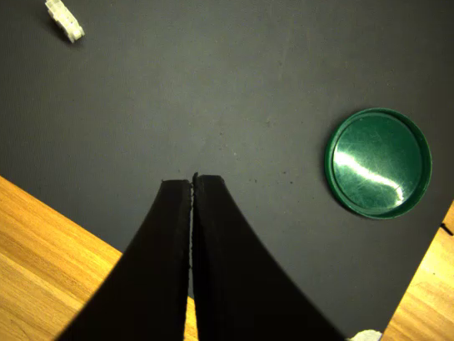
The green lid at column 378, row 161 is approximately 78 mm in width.
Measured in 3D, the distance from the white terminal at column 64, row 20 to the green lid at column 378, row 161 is 248 mm.
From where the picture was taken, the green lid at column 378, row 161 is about 381 mm away.
